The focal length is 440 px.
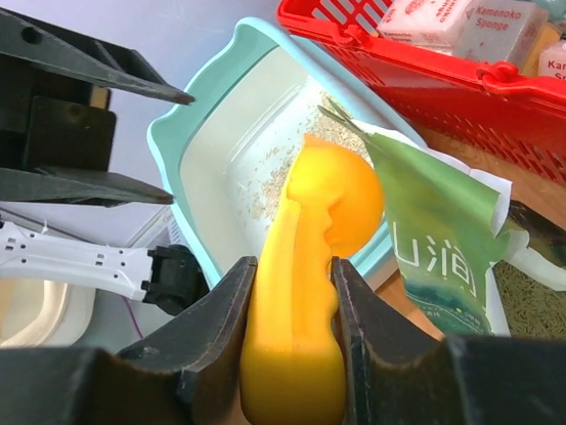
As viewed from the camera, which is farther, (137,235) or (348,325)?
(137,235)

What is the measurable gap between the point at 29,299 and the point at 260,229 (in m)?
0.601

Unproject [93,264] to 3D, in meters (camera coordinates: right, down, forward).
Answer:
(-0.243, 0.067, 0.568)

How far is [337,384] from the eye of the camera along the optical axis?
0.102 m

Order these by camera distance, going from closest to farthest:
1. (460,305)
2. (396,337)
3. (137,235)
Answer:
1. (396,337)
2. (460,305)
3. (137,235)

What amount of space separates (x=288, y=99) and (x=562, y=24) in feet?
1.508

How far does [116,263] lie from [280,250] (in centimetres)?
49.7

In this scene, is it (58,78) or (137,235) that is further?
(137,235)

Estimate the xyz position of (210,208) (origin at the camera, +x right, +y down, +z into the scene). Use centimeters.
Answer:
(-12.5, -0.7, 76.3)

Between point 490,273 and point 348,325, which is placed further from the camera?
point 490,273

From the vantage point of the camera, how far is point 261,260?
13.9cm

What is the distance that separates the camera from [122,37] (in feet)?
2.274

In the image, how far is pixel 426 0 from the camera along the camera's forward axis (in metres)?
0.486

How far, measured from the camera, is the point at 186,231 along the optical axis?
1.990ft

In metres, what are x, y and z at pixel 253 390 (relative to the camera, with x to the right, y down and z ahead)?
(-0.007, 0.042, 0.102)

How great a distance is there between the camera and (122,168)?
33.73 inches

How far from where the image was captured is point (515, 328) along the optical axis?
0.236 meters

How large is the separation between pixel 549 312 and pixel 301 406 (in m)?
0.189

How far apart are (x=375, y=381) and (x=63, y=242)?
581 millimetres

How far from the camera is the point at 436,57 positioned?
32.2 cm

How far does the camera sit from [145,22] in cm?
68.7

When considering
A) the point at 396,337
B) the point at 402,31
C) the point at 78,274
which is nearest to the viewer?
the point at 396,337

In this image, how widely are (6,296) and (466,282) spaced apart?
1.048 metres
